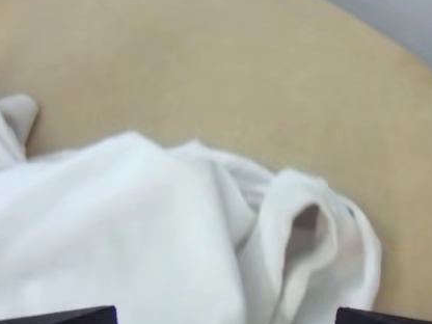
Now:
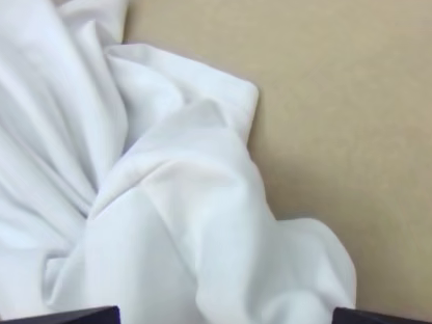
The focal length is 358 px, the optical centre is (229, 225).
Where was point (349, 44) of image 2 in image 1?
[275, 174]
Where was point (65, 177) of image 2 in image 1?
out of view
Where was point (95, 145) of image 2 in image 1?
hidden
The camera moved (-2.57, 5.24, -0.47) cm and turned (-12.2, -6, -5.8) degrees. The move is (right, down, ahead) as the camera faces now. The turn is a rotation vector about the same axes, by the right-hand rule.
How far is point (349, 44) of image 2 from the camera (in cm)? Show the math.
Same point in image 1: (275, 174)
Lens distortion: too large to triangulate
Depth by eye ≈ 22.0 cm
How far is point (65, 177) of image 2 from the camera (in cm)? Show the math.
Same point in image 1: out of view, so can't triangulate
Depth by eye ≈ 18.1 cm
